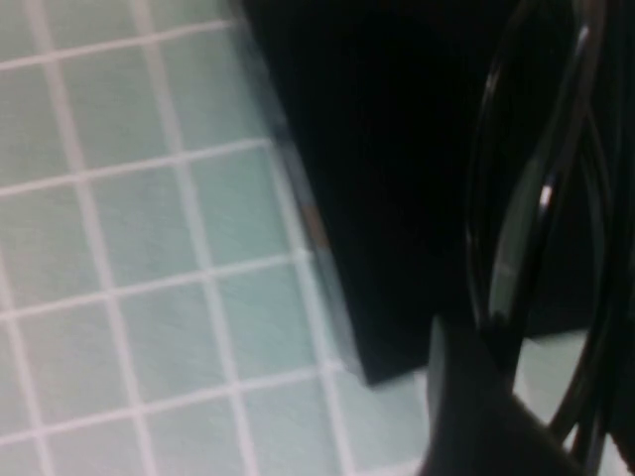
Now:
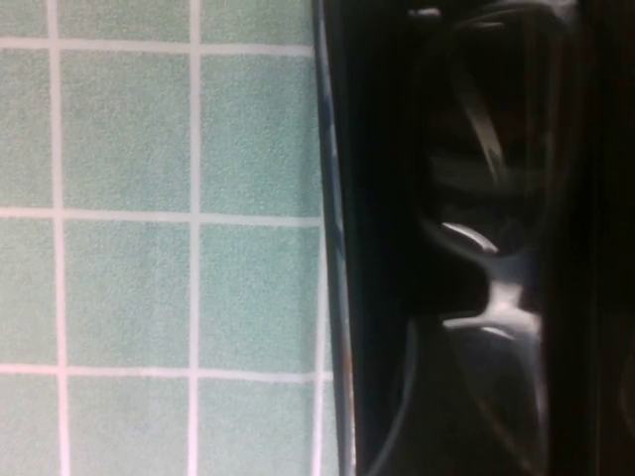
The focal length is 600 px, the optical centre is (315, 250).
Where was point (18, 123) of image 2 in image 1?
[30, 119]
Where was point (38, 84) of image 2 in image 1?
[40, 88]
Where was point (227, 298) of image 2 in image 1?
[213, 215]
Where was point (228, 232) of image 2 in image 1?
[202, 165]
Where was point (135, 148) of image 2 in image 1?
[120, 118]
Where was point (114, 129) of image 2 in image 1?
[102, 108]
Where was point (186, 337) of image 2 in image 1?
[189, 251]
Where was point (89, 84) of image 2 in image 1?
[78, 79]
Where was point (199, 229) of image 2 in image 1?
[181, 167]
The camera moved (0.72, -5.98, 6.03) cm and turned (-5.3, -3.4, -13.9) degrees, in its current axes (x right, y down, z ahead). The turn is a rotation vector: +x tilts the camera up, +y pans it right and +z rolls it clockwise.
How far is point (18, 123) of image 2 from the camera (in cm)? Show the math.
Same point in image 1: (30, 119)
Lens distortion: small
Corrected for the turn = (30, 119) rotated by (5.3, 3.4, 13.9) degrees = (111, 3)
Shift in y = 3 - 123 = -120 px
Pixels from centre = 3 - 250 = -247 px
Depth = (focal length * move down - pixels from centre * move ahead) / shift = (600 * (-5.98) - (-247) * 6.03) / (-120) = (-3588 - (-1489.41)) / (-120) = -2098.59 / (-120) = 17.5 cm
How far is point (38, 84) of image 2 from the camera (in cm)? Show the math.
Same point in image 1: (40, 88)
Lens distortion: small
Corrected for the turn = (40, 88) rotated by (5.3, 3.4, 13.9) degrees = (127, -27)
Shift in y = -27 - 84 = -111 px
Pixels from centre = -27 - 250 = -277 px
Depth = (focal length * move down - pixels from centre * move ahead) / shift = (600 * (-5.98) - (-277) * 6.03) / (-111) = (-3588 - (-1670.31)) / (-111) = -1917.69 / (-111) = 17.3 cm
